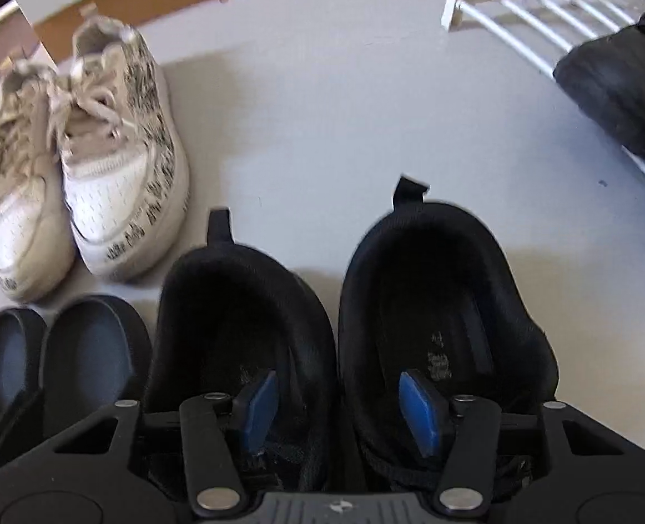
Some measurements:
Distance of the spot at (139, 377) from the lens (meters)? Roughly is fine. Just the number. 0.25
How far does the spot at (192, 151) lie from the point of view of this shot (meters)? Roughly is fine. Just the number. 0.37
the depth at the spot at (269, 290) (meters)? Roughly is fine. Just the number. 0.20
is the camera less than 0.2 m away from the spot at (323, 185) no
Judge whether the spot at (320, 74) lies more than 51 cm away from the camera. no
